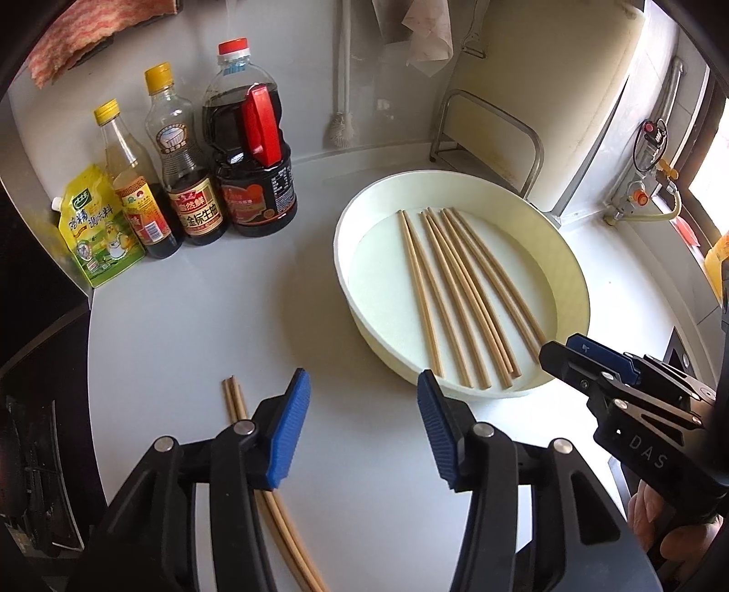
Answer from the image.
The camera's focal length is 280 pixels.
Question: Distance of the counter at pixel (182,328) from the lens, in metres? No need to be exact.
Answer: 0.28m

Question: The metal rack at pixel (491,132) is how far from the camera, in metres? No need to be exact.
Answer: 0.34m

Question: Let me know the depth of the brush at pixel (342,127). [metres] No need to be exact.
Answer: 0.36m

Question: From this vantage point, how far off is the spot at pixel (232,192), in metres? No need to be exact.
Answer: 0.29m

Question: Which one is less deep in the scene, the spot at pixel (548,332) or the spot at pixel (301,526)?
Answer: The spot at pixel (301,526)

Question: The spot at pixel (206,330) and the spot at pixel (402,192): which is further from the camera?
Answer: The spot at pixel (402,192)

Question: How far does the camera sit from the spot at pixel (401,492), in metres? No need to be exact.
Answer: 0.21m

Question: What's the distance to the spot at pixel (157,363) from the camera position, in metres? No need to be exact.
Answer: 0.26m

